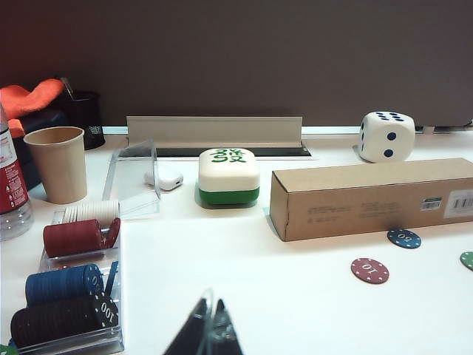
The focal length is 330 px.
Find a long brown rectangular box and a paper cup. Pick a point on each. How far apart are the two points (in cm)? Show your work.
Long brown rectangular box: pixel (373, 198), depth ≈ 40.6 cm
Paper cup: pixel (58, 163), depth ≈ 45.0 cm
Offset across the image ≈ 40.6 cm
Depth offset = 45.0 − 40.6 = 4.4 cm
Straight-line distance = √(offset across the image² + depth offset²) = √(40.6² + 4.4²) = 40.8 cm
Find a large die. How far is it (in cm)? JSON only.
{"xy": [386, 136], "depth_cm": 60.4}
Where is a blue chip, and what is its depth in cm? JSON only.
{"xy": [404, 238], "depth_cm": 41.3}
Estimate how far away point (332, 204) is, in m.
0.397
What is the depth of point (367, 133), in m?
0.621
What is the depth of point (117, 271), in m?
0.333
